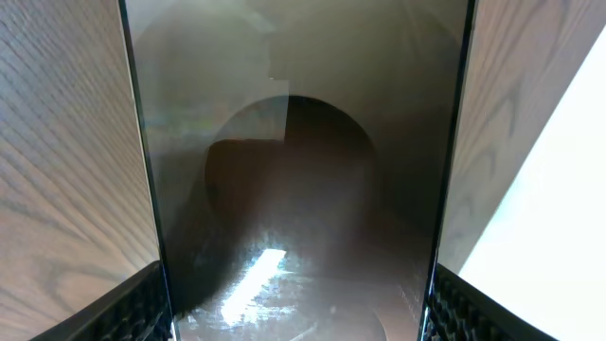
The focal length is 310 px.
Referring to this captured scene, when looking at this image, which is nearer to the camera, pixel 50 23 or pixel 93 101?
pixel 50 23

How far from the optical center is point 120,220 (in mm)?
241

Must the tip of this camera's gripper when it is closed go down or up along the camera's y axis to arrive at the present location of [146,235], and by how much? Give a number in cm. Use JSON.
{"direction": "down", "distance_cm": 2.2}

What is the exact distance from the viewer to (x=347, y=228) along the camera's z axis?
0.09m

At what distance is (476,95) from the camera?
0.31 metres

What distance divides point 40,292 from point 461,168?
472mm

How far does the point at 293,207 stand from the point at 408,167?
33 mm

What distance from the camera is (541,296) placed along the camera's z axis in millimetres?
575

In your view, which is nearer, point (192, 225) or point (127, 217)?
point (192, 225)

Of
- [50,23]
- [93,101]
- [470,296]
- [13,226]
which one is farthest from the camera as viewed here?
[13,226]

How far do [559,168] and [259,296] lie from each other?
512 millimetres

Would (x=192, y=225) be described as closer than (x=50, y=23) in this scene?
Yes

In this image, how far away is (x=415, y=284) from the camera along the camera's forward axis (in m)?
0.09

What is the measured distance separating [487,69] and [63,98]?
0.33 meters

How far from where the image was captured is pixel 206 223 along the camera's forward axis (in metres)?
0.09

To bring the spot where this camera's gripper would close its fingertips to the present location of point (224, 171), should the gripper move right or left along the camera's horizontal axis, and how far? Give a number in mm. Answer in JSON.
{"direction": "left", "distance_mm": 20}

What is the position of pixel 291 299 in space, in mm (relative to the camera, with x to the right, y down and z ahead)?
(-4, 39, 92)

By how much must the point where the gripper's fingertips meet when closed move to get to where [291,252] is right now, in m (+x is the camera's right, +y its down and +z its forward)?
(-0.003, -0.010, -0.007)

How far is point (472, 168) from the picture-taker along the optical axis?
0.42 meters

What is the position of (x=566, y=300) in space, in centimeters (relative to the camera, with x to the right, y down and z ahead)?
(44.9, 22.3, 52.3)

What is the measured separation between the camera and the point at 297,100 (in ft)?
0.25

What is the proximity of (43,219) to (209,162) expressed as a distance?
0.21 meters

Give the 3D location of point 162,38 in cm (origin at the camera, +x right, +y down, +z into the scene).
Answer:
(-3.4, -3.2, 7.3)

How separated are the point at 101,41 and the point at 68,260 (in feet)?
0.62

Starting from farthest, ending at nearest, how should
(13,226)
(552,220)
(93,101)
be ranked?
(552,220), (13,226), (93,101)

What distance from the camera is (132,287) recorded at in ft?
0.25

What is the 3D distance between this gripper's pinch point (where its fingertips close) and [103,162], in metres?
0.17
